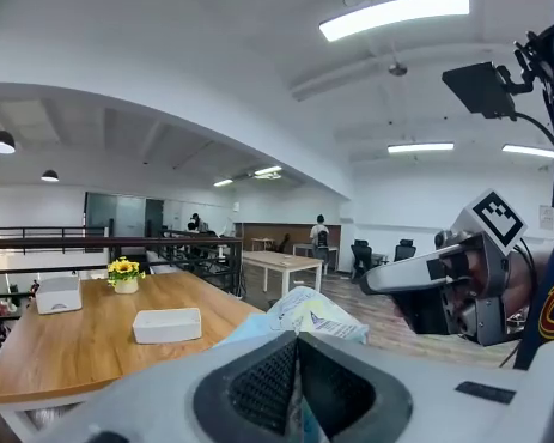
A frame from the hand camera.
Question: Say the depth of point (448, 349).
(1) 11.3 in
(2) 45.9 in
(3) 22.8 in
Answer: (2)

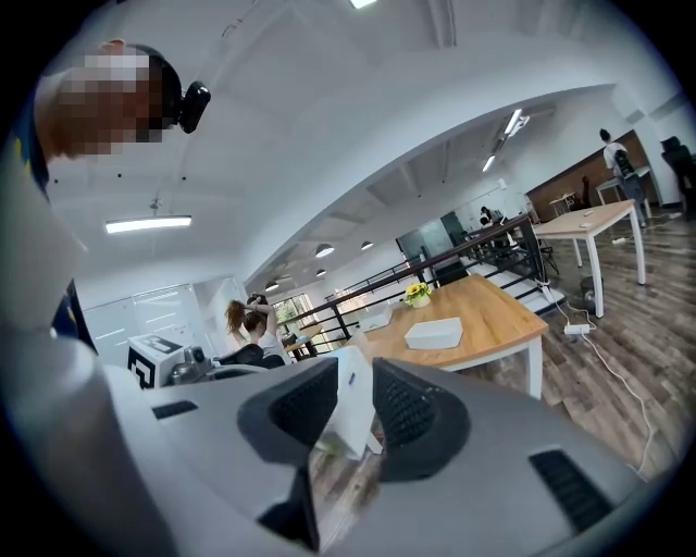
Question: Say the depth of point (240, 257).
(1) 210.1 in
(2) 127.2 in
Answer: (2)

